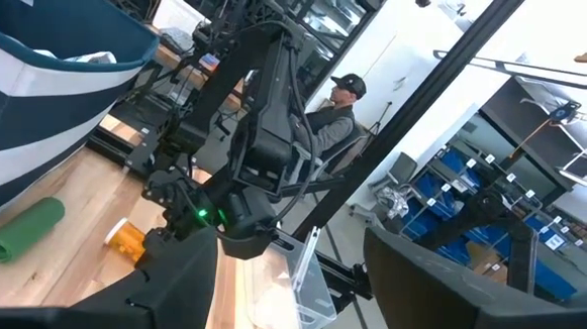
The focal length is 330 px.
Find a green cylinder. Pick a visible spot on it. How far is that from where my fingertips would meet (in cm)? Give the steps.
Where the fingertips would meet: pixel (296, 242), depth ≈ 11.0 cm
Green cylinder: pixel (13, 238), depth ≈ 37.6 cm
Forward = object depth - fingertip depth = 37.6 - 11.0 = 26.6 cm
Right of the fingertips ≈ -30.3 cm
Down from the fingertips ≈ 4.3 cm
Total distance = sqrt(forward^2 + right^2 + down^2) = sqrt(26.6^2 + (-30.3)^2 + 4.3^2) = 40.5 cm
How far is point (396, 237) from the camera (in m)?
0.096
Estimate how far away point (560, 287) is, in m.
4.169
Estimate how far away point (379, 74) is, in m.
4.636
